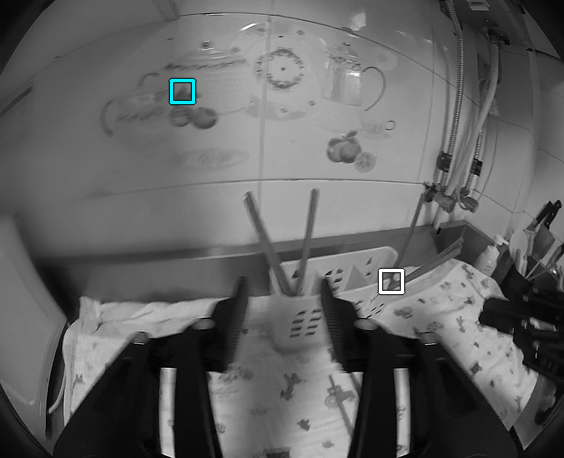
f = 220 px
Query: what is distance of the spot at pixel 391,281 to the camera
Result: Estimated at 304 millimetres.
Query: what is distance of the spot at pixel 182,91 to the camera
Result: Depth: 215 millimetres.
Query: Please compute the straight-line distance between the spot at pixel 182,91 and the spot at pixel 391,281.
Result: 404 millimetres
